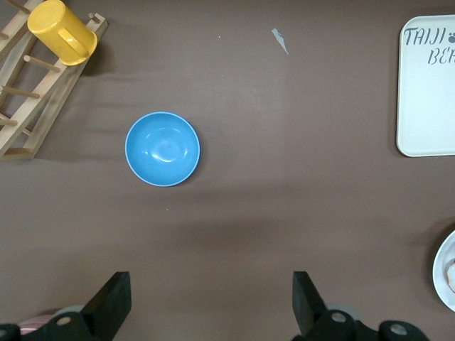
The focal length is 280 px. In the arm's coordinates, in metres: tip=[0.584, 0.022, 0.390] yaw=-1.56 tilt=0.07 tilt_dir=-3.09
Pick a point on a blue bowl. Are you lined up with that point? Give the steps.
Blue bowl: pixel (162, 149)
Going straight down, the gripper lands at: (224, 173)
Gap right in the picture ≈ -0.116 m
Gap up in the picture ≈ 0.052 m
Picture right, in the arm's axes = (cos(yaw), sin(yaw)) = (cos(-1.56), sin(-1.56)) = (0.011, -1.000)
Picture up, in the arm's axes = (-sin(yaw), cos(yaw)) = (1.000, 0.011)
Move = gap right × picture right + gap up × picture up = -0.116 × (0.011, -1.000) + 0.052 × (1.000, 0.011) = (0.051, 0.117) m
Goal = tip + move = (0.584, 0.022) + (0.051, 0.117) = (0.635, 0.139) m
Length of the move = √(0.051² + 0.117²) = 0.128 m
Lined up (within 0.02 m)? 0.128 ≥ 0.02, so no
